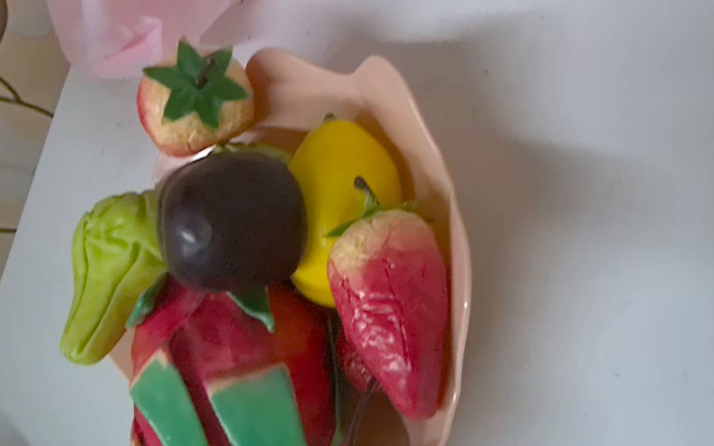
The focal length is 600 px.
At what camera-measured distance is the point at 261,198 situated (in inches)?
9.69

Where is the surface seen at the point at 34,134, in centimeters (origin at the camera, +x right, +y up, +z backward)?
(-39.2, 10.6, -76.7)

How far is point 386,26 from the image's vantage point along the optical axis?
1.179 feet

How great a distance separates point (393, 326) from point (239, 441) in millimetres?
73

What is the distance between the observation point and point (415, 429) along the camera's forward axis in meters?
0.26

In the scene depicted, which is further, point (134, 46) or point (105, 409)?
point (105, 409)

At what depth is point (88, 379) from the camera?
0.52 metres

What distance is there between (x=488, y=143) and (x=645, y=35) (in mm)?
86

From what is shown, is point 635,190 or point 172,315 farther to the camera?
point 172,315

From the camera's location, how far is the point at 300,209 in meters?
0.26

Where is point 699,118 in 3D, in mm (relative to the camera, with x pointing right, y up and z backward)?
(139, 40, -227)

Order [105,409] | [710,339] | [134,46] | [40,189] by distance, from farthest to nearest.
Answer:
[40,189]
[105,409]
[134,46]
[710,339]

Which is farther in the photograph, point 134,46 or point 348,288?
point 134,46

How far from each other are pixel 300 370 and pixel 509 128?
144 millimetres

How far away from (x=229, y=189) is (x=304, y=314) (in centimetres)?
7.2

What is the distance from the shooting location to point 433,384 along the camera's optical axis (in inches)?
8.72

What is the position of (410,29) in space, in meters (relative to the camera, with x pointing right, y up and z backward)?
(0.033, 0.109, -0.345)

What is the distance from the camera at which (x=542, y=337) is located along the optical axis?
258mm

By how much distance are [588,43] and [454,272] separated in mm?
126

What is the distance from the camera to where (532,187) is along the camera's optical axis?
27.3 centimetres

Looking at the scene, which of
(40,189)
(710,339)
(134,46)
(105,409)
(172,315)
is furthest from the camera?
(40,189)

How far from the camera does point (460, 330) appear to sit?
212mm

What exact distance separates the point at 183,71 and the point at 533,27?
0.18 meters
